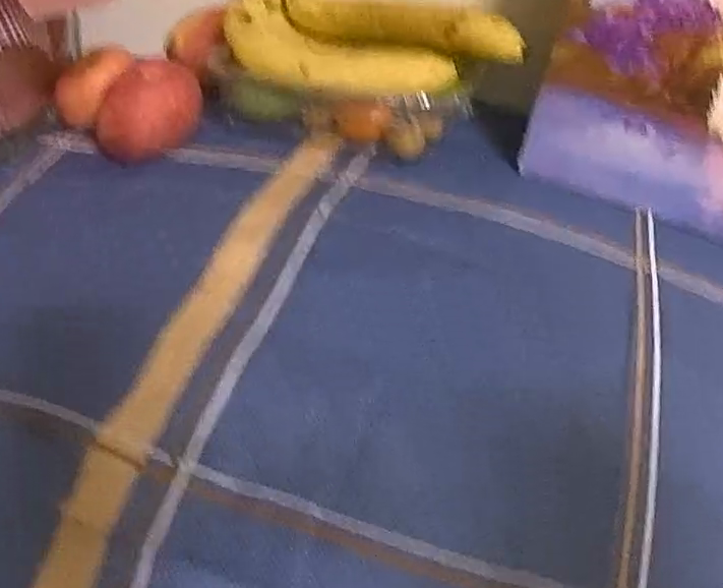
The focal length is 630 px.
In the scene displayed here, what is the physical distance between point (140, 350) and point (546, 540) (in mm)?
210

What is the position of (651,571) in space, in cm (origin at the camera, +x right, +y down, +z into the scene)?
(12.1, 11.3, 22.2)

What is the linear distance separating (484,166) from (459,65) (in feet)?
0.249

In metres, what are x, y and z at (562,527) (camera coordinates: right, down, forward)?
(0.083, 0.096, 0.236)

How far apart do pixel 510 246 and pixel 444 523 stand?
184 millimetres

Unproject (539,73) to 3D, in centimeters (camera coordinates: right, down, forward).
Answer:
(13.3, -18.7, 47.9)

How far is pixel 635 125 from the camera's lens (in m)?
0.389

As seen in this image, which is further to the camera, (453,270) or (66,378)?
(453,270)

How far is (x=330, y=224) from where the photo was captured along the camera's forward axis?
36.9 centimetres

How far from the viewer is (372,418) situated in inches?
10.71

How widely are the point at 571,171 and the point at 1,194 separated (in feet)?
1.322

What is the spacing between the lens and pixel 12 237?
0.365 metres

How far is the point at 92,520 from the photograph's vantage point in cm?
23.1

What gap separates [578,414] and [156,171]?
0.313 metres

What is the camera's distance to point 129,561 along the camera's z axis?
22.0 cm

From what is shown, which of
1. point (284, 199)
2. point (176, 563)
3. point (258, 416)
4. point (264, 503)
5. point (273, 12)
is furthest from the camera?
point (273, 12)

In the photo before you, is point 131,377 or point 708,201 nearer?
point 131,377

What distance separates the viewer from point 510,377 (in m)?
0.293

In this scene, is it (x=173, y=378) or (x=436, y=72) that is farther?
(x=436, y=72)

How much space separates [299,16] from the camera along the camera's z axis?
1.412 feet

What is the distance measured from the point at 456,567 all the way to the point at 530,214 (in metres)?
0.242

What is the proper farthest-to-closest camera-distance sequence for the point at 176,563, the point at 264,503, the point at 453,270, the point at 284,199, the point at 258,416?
the point at 284,199 > the point at 453,270 > the point at 258,416 > the point at 264,503 > the point at 176,563

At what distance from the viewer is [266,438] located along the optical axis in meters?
0.262
